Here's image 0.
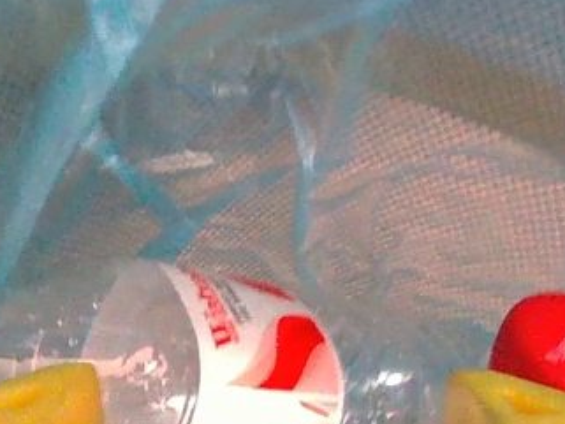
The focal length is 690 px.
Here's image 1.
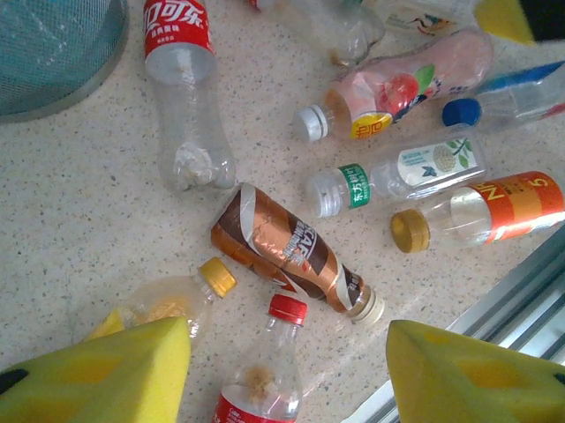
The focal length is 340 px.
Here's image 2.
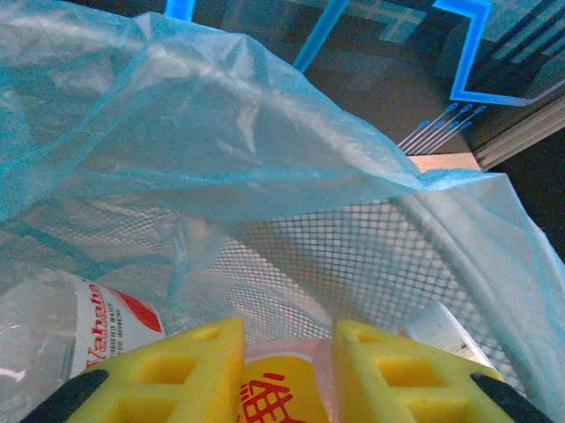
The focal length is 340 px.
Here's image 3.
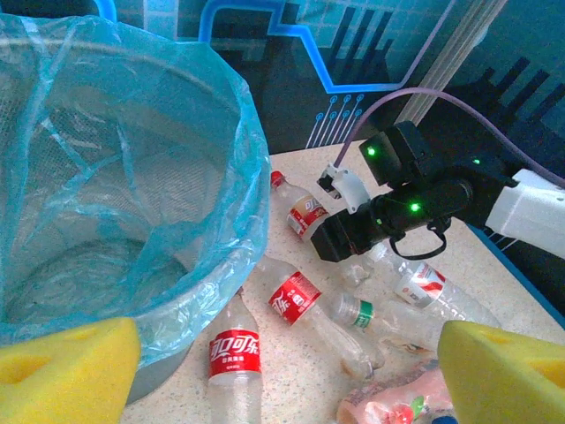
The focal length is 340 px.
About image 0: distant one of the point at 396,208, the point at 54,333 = The point at 396,208.
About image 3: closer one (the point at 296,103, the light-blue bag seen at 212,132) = The light-blue bag seen at 212,132.
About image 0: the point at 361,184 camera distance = 25.1 cm.
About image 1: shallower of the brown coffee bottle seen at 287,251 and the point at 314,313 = The brown coffee bottle seen at 287,251.
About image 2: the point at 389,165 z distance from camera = 9.6 cm.
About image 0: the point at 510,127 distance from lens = 21.7 cm.
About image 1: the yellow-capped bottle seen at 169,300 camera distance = 27.1 cm.
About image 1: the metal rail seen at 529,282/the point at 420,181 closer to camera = The point at 420,181.
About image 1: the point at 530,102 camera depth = 34.7 cm.
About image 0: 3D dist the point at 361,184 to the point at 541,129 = 6.6 cm.
